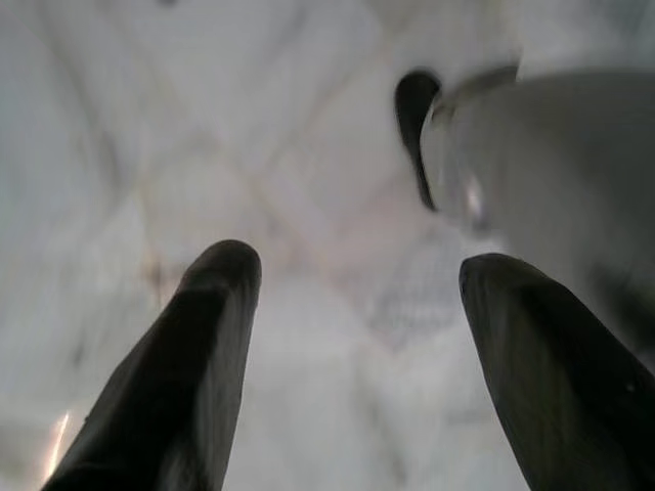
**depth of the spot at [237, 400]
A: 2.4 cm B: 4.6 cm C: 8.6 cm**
C

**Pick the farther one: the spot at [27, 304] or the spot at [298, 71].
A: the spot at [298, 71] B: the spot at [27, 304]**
B

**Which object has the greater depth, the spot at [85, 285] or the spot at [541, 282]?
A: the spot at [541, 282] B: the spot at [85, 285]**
B

